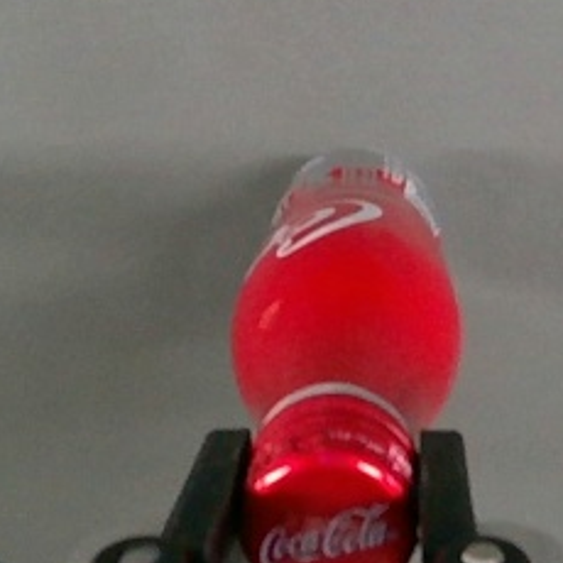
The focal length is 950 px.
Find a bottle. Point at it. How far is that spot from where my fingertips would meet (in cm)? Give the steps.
Where the fingertips would meet: pixel (321, 484), depth ≈ 15.5 cm
Bottle: pixel (346, 336), depth ≈ 16.9 cm
Forward = object depth - fingertip depth = 16.9 - 15.5 = 1.4 cm
Right of the fingertips ≈ 0.4 cm
Down from the fingertips ≈ -2.2 cm
Total distance = √(forward² + right² + down²) = √(1.4² + 0.4² + (-2.2)²) = 2.6 cm
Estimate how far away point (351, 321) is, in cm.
17.2
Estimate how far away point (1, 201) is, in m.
0.369
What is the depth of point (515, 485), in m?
0.402
